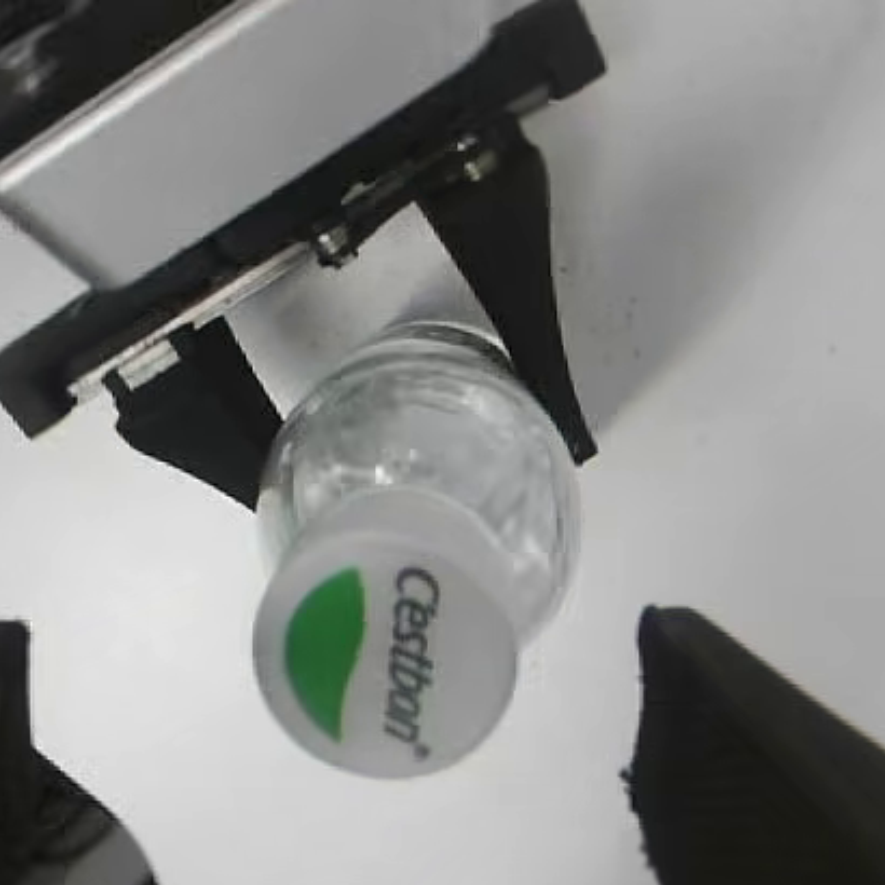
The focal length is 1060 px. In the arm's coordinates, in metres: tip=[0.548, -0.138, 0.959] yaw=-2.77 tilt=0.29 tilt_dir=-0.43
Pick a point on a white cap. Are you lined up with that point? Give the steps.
White cap: at (387, 652)
Going straight down, the gripper lands at: (336, 699)
Error right in the picture ~ 0.006 m
Error up in the picture ~ 0.006 m
Picture right, in the arm's axes = (cos(yaw), sin(yaw)) = (cos(-2.77), sin(-2.77)) = (-0.932, -0.363)
Picture up, in the arm's axes = (-sin(yaw), cos(yaw)) = (0.363, -0.932)
Move = error right * picture right + error up * picture up = 0.006 * (-0.932, -0.363) + 0.006 * (0.363, -0.932) = (-0.003, -0.008) m
Goal = tip + move = (0.548, -0.138) + (-0.003, -0.008) = (0.545, -0.146) m
Length of the move = sqrt((-0.003)**2 + (-0.008)**2) = 0.009 m
Lined up (within 0.02 m)? 0.009 < 0.02, so yes
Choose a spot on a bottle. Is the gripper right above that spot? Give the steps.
Bottle: at (419, 508)
Going straight down, the gripper lands at: (336, 699)
Error right in the picture ~ 0.008 m
Error up in the picture ~ 0.020 m
Picture right, in the arm's axes = (cos(yaw), sin(yaw)) = (cos(-2.77), sin(-2.77)) = (-0.932, -0.363)
Picture up, in the arm's axes = (-sin(yaw), cos(yaw)) = (0.363, -0.932)
Move = error right * picture right + error up * picture up = 0.008 * (-0.932, -0.363) + 0.020 * (0.363, -0.932) = (0.000, -0.022) m
Goal = tip + move = (0.548, -0.138) + (0.000, -0.022) = (0.548, -0.160) m
Length of the move = sqrt(0.000**2 + (-0.022)**2) = 0.022 m
Lined up (within 0.02 m)? 0.022 >= 0.02, so no
